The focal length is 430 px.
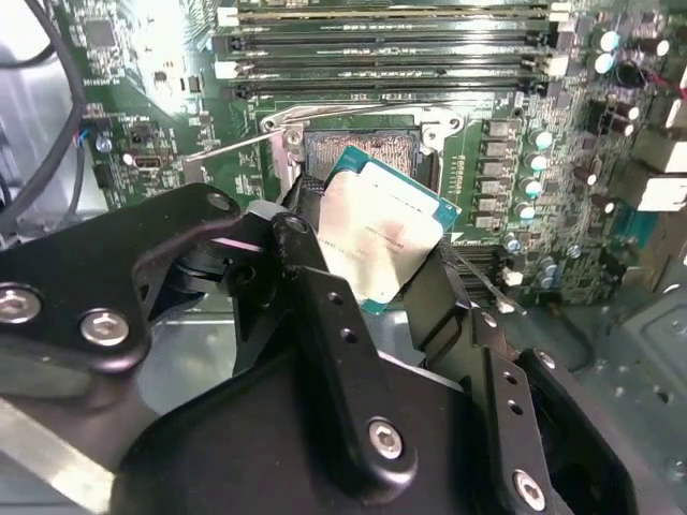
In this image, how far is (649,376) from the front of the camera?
0.675ft

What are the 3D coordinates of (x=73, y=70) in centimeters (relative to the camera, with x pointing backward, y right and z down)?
(-19.6, -12.5, -8.6)

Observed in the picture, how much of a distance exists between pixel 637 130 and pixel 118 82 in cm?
26.5

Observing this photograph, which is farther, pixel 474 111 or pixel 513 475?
pixel 474 111

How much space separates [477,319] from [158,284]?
0.279 ft

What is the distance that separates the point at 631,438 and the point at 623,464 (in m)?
0.141

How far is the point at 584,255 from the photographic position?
0.855ft

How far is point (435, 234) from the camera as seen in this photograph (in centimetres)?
14.8

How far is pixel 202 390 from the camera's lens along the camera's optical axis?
0.740 feet

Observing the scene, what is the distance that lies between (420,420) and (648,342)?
190 millimetres

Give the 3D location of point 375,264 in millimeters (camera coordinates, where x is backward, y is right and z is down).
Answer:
(-154, 12, 4)

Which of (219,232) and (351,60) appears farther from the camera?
(351,60)

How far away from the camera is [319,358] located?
2.96 inches

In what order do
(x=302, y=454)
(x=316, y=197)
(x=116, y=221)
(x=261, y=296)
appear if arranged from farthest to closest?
1. (x=316, y=197)
2. (x=261, y=296)
3. (x=116, y=221)
4. (x=302, y=454)

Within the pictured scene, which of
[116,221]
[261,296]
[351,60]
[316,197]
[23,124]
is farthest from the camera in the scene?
[23,124]

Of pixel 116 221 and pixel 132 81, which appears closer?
pixel 116 221

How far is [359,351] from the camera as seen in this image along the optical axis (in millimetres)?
79

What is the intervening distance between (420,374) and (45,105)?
24.4 centimetres

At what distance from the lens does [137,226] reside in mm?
86

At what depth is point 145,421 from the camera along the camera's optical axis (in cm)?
6.4

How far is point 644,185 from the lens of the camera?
0.685 ft

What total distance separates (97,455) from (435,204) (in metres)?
0.118

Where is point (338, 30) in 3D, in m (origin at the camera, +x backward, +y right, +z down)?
(-0.195, -0.001, -0.103)
